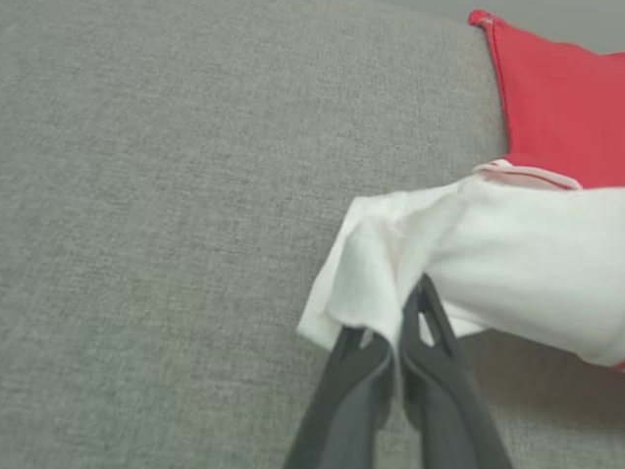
Measure the spot at pixel (487, 69) to the spot at pixel (360, 316), straight line. Measure in centimetres. Format: JSON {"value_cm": 24.3}
Give the depth of the spot at pixel (295, 100) relative to the camera. Measure in centimetres. Format: JSON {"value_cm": 22.5}
Who's closer to the camera, the spot at pixel (619, 336) or the spot at pixel (247, 254)? Format: JSON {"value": "spot at pixel (619, 336)"}
depth from camera for the spot at pixel (298, 260)
Measure in centimetres. Format: JSON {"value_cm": 16.7}
how far away is the spot at pixel (534, 63) from the camera in this shot
Measure in centimetres. Format: JSON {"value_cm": 28.7}
quick q: the spot at pixel (487, 69) farther from cam than the spot at pixel (360, 316)? Format: JSON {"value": true}
I'd like to know the distance between the spot at pixel (298, 260) and the spot at pixel (295, 100). Measure in centimetres. Format: JSON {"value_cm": 9.1}
